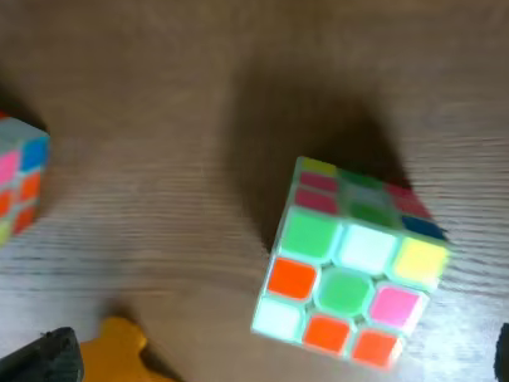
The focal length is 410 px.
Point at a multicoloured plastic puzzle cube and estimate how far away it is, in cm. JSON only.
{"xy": [361, 251], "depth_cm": 13.6}
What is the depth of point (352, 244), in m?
0.14
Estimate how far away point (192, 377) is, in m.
0.24
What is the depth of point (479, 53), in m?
0.16
